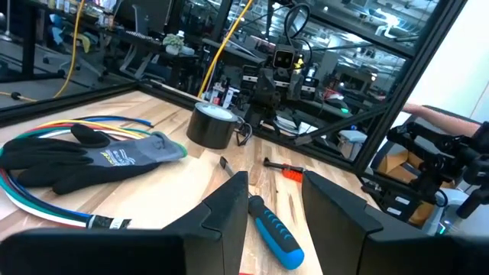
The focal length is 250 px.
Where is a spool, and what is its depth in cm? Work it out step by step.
Pixel: (212, 119)
Endpoints: (190, 119), (232, 133)
Size in the image = √((232 − 190)² + (133 − 119)²) = 44 px
True size ≈ 10.2 cm
Distance = focal length × true size ÷ size in the image = 250 × 10.2 ÷ 44 = 58.0 cm
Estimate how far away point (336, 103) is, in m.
1.207
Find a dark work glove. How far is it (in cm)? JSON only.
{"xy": [66, 165], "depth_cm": 31.6}
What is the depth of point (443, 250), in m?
0.035
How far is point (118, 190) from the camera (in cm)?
33.8
